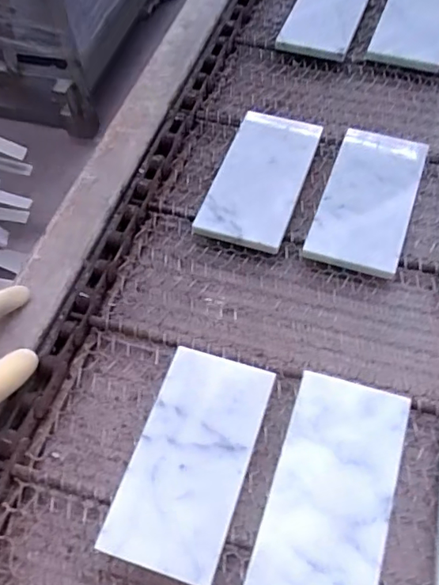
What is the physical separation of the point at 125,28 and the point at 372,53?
1201 mm

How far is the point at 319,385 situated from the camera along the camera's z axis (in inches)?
15.52

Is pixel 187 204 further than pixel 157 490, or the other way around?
pixel 187 204

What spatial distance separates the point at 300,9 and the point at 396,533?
0.606 metres

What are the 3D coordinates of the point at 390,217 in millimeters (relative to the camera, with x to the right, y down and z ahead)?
(149, -65, 479)

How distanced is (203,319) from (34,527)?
20.4cm

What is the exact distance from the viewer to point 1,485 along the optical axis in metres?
0.363

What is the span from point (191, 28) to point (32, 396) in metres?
0.499

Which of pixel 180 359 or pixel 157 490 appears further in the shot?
pixel 180 359

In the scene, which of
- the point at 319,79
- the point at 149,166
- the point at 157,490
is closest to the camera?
the point at 157,490

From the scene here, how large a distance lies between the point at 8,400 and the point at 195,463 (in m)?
0.148

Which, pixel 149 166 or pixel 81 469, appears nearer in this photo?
pixel 81 469

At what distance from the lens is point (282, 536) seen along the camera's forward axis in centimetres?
33.2

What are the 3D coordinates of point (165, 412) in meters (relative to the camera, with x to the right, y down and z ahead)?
(-0.039, 0.087, 0.380)

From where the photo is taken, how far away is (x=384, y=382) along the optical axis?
0.406m

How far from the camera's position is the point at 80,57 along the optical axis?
1547 mm

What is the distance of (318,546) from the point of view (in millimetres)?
327

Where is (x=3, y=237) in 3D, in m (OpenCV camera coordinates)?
(-0.509, -0.127, 1.275)

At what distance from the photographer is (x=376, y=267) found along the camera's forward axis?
0.455m

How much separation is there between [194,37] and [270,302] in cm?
38.5

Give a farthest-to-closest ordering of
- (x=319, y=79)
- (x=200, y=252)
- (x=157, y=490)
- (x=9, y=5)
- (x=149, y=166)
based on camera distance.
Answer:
(x=9, y=5)
(x=319, y=79)
(x=149, y=166)
(x=200, y=252)
(x=157, y=490)

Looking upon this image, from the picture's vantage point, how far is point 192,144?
22.21 inches

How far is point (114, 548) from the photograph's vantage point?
0.330 metres
